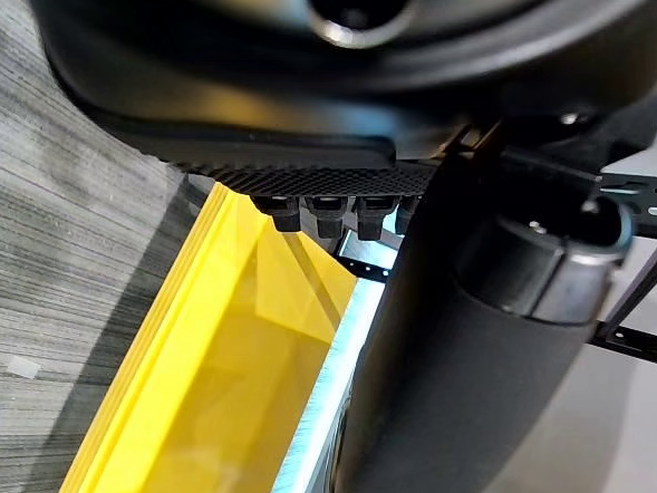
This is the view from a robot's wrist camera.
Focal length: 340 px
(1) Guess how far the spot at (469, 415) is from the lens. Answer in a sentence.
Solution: The estimated depth of the spot at (469, 415) from the camera is 0.06 meters.
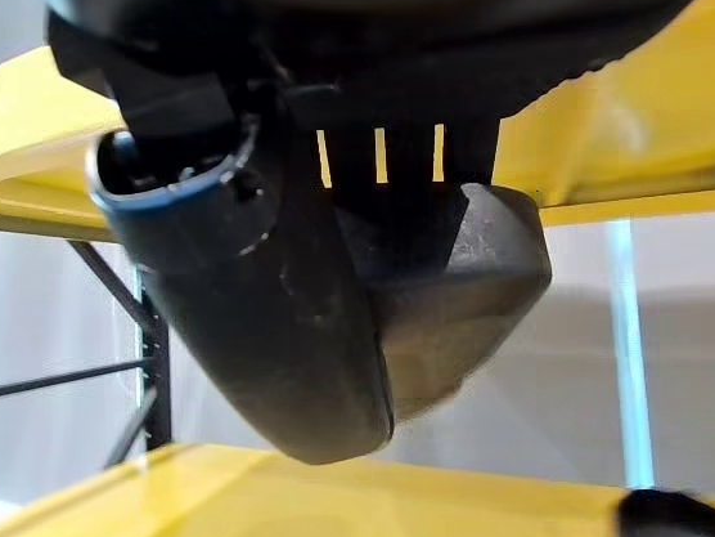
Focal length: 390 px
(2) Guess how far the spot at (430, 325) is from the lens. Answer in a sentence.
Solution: The estimated depth of the spot at (430, 325) from the camera is 0.09 meters.
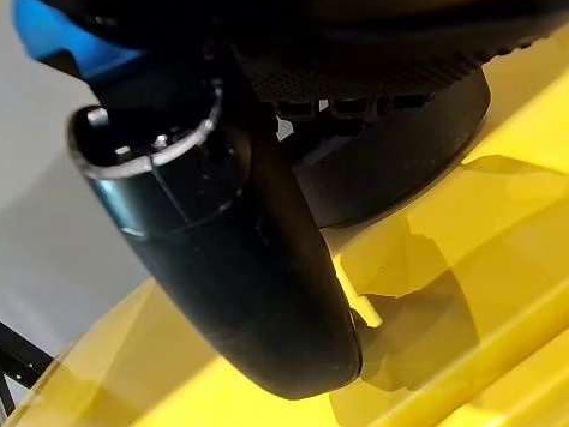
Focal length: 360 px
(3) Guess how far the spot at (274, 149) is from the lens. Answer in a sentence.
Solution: The estimated depth of the spot at (274, 149) from the camera is 0.06 meters.
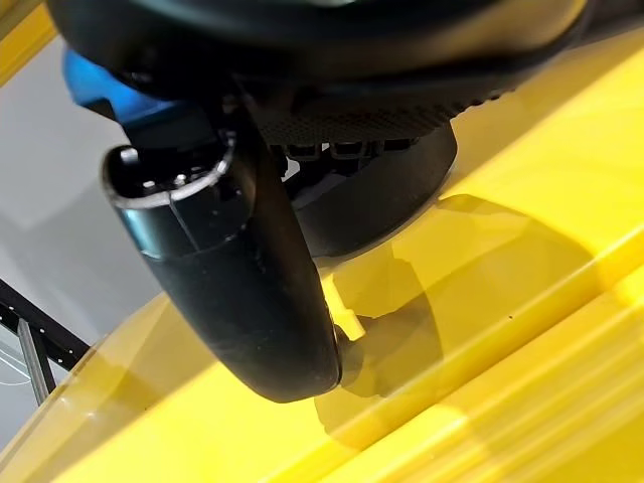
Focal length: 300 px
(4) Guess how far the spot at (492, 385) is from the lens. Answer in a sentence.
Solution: The estimated depth of the spot at (492, 385) from the camera is 0.07 meters.
